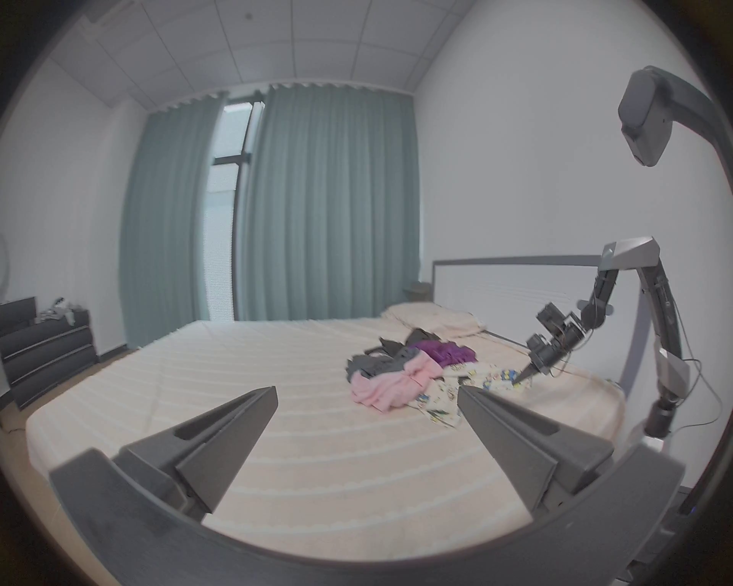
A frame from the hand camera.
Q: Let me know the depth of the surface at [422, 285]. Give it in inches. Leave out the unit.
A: 72.5
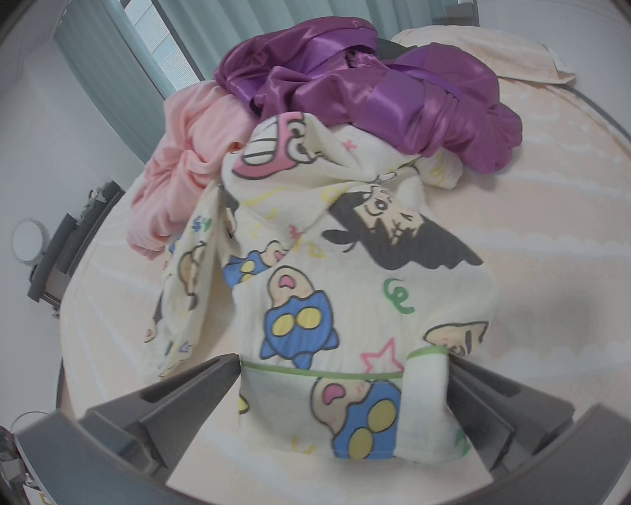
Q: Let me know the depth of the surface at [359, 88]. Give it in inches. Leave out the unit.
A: 3.7
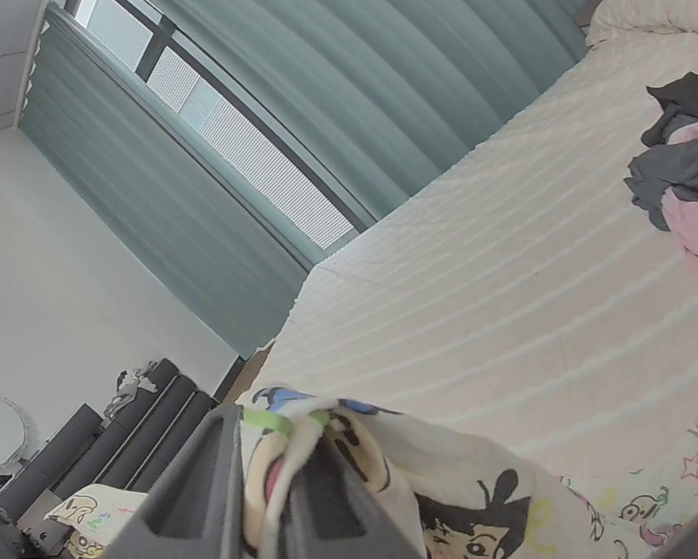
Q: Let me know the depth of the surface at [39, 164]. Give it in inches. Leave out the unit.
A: 75.0
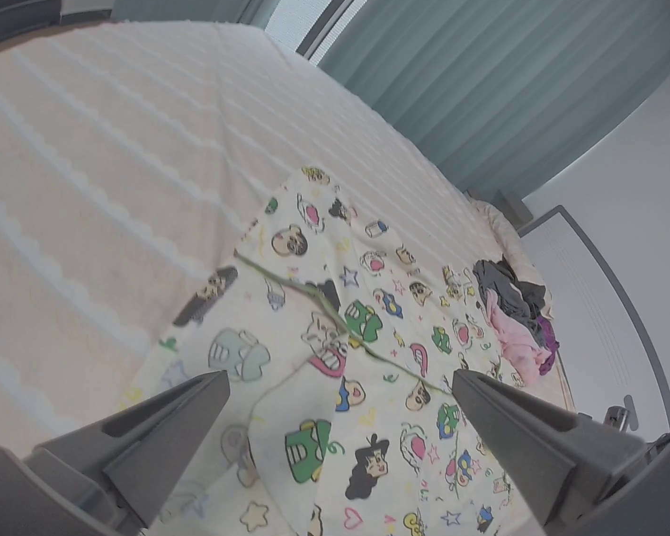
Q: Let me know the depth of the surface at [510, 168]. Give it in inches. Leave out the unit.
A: 56.5
